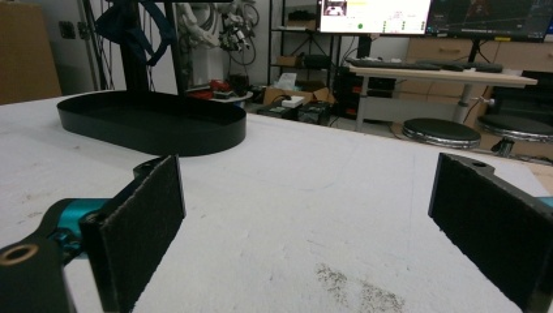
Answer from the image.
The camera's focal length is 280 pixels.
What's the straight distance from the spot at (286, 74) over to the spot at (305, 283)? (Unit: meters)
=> 2.65 meters
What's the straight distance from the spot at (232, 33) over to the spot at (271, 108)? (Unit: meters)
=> 1.58 meters
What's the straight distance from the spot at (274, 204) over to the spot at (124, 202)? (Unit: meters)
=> 0.19 meters
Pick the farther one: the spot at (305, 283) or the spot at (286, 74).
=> the spot at (286, 74)
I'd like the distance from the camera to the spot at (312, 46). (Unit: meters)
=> 3.13 meters
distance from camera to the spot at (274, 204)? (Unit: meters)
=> 0.24 meters
